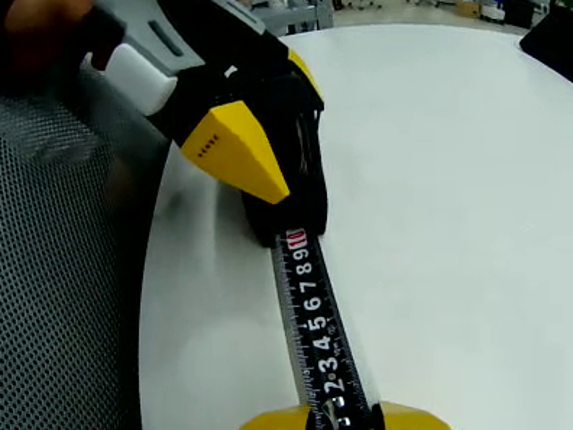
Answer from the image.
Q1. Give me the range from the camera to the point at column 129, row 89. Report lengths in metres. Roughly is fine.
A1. 0.11 m

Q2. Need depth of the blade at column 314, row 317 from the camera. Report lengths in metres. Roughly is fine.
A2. 0.13 m

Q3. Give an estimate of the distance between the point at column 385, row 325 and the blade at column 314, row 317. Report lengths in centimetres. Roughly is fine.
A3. 4 cm

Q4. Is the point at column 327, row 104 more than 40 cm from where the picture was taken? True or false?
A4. False

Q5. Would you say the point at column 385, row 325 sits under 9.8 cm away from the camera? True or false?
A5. False

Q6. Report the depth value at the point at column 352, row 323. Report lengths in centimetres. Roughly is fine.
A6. 14 cm

